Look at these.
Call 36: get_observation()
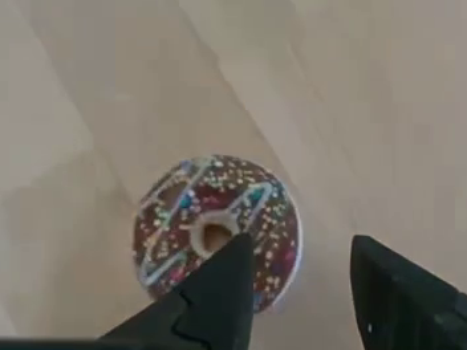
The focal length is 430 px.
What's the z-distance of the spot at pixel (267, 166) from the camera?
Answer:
Approx. 14 cm.
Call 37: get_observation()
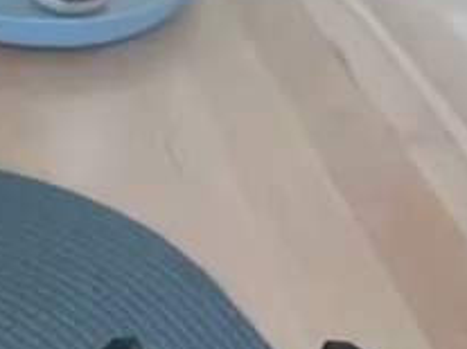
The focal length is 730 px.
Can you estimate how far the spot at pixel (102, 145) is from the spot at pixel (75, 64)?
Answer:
Approx. 7 cm.
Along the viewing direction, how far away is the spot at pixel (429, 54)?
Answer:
Approx. 47 cm.
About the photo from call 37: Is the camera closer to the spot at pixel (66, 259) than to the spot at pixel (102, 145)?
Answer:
Yes.
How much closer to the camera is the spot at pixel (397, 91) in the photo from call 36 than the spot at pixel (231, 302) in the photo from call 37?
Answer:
15 cm.
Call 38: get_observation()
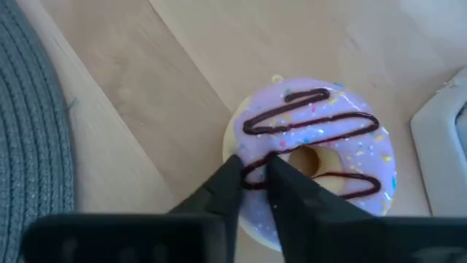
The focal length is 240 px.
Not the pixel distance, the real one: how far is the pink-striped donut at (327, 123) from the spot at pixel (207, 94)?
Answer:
Approx. 6 cm.
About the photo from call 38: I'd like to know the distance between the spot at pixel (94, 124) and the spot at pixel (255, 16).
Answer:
Approx. 11 cm.
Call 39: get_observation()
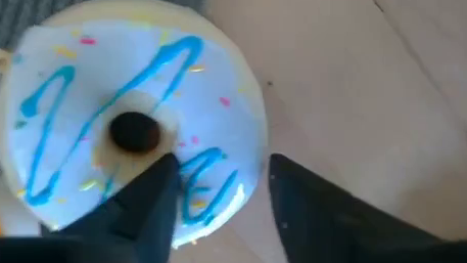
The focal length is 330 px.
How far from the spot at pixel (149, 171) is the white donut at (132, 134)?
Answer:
Approx. 2 cm.
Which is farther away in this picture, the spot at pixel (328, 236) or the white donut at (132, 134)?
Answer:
The white donut at (132, 134).
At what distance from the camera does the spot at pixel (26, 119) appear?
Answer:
Approx. 8 cm.
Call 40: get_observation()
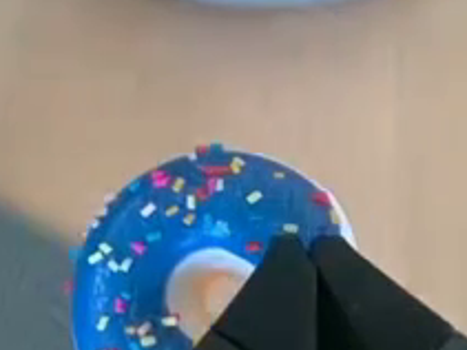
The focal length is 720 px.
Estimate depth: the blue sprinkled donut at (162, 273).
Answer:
Approx. 12 cm.
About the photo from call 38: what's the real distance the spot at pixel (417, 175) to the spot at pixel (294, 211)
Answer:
Approx. 12 cm.
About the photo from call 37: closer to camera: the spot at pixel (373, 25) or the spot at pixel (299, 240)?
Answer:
The spot at pixel (299, 240).
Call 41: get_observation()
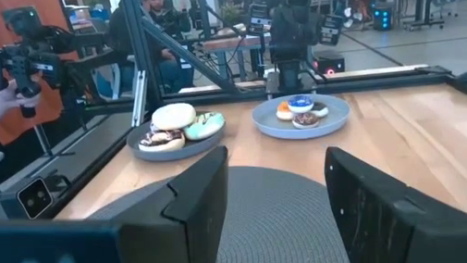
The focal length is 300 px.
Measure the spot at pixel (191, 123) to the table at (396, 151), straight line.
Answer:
Approx. 36 cm.
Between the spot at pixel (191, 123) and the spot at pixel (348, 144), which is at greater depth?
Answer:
The spot at pixel (191, 123).
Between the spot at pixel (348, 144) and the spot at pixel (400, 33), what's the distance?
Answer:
Approx. 454 cm.
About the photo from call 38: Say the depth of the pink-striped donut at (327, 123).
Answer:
Approx. 10 cm.
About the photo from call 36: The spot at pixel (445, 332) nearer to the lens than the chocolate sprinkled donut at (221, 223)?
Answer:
Yes.
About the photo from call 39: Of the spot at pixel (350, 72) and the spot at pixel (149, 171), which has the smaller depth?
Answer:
The spot at pixel (149, 171).
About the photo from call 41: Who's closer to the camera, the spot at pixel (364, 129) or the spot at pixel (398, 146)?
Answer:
The spot at pixel (398, 146).
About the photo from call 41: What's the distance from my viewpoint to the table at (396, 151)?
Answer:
Approx. 44 cm.
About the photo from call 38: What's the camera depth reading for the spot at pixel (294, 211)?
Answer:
Approx. 7 cm.
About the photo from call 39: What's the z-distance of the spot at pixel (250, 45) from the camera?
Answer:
Approx. 11 cm.
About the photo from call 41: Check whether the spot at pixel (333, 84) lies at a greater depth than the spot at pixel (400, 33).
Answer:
No.
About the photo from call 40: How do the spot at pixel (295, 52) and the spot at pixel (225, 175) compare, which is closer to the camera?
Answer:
The spot at pixel (225, 175).
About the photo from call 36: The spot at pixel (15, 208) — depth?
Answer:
Approx. 14 cm.
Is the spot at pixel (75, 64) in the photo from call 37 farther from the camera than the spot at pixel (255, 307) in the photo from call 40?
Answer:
Yes.
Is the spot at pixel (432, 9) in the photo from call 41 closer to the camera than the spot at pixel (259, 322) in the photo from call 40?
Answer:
No.
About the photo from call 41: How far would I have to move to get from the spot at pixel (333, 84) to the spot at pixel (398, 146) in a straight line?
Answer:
Approx. 30 cm.
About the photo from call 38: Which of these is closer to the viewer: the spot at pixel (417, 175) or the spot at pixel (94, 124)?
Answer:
The spot at pixel (94, 124).
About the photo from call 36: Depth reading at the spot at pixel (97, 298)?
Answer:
Approx. 13 cm.
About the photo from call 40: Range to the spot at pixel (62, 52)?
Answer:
Approx. 25 cm.
